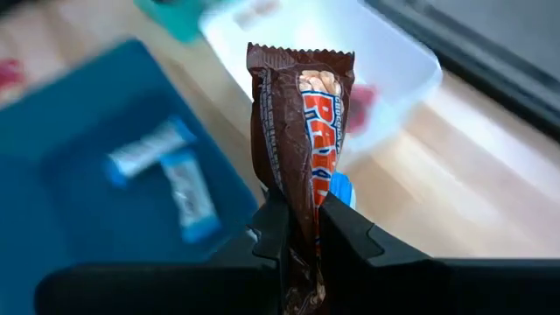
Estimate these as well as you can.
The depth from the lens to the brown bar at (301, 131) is 92 millimetres.
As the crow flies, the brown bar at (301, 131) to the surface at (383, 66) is 224 millimetres.
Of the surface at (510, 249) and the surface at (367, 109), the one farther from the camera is the surface at (367, 109).
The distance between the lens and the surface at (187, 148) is 302 millimetres.
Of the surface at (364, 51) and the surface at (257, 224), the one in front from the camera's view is the surface at (257, 224).
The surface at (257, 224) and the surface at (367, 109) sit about 250 millimetres from each other.
